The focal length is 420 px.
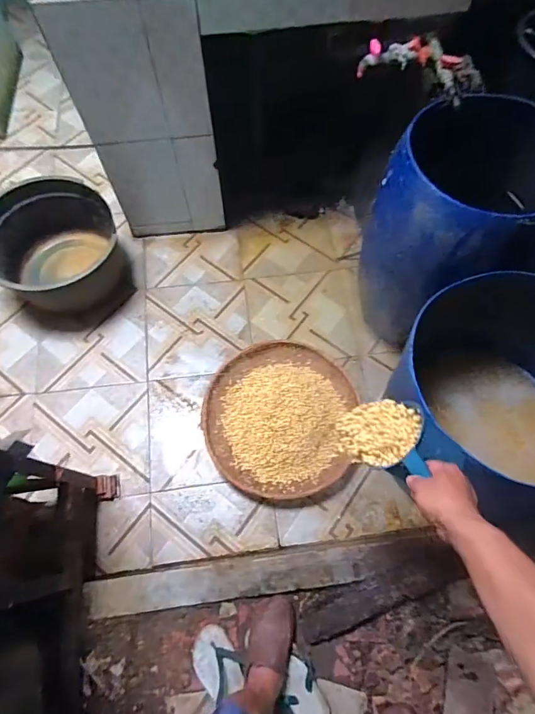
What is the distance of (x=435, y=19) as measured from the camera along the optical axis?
3.726 ft

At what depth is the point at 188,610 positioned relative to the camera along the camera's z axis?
45.55 inches

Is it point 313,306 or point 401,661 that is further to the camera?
point 313,306

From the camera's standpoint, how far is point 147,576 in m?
1.18

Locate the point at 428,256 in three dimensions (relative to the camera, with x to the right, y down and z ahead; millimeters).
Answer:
(415, -258, 1079)

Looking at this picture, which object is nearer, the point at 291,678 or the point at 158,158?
the point at 291,678

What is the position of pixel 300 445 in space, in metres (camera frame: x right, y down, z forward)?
(0.110, 0.295, 1.402)

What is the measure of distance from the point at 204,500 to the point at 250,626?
39.2 centimetres

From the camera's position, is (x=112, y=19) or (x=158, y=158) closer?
(x=112, y=19)

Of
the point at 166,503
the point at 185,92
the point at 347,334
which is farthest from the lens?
the point at 347,334

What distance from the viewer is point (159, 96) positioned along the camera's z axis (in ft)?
4.07

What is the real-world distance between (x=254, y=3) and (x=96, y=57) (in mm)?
445

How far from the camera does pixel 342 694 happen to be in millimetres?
1088

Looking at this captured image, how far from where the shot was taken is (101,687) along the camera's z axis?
1.08 meters

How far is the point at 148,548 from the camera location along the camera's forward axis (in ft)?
4.34

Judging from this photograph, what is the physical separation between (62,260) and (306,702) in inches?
63.97

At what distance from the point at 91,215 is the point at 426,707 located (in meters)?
1.87

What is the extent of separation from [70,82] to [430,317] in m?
1.44

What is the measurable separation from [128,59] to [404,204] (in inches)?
33.56

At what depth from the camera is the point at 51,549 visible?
43.97 inches

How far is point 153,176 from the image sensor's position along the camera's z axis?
1527mm

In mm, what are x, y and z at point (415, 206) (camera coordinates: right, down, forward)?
(362, -368, 1025)

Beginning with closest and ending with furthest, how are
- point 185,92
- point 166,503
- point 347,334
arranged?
point 185,92 → point 166,503 → point 347,334
